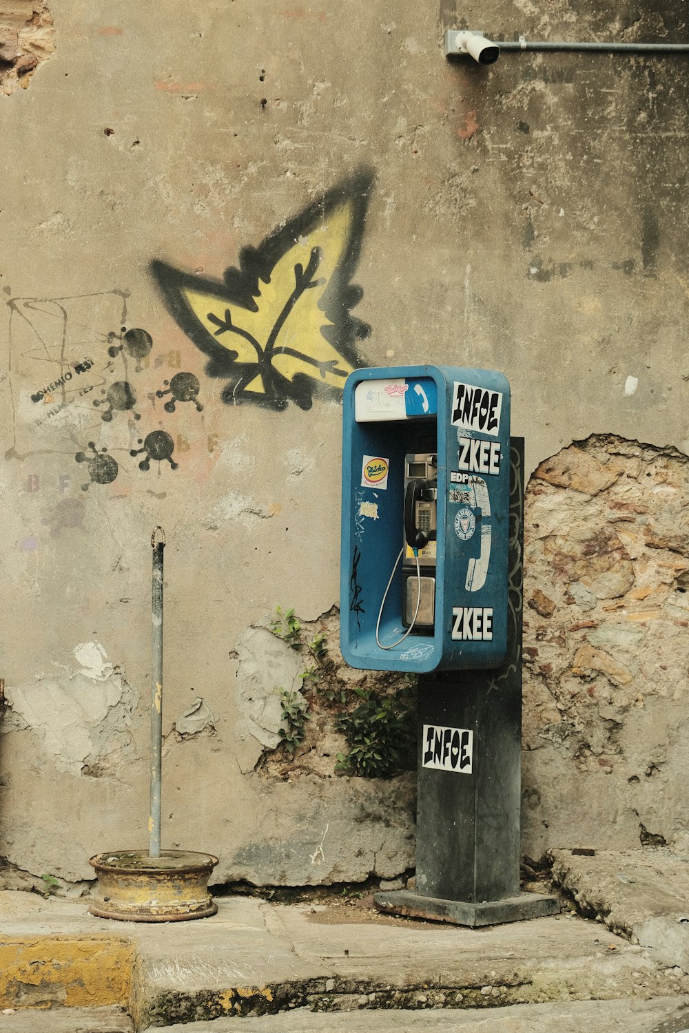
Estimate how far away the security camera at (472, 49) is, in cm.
460.5
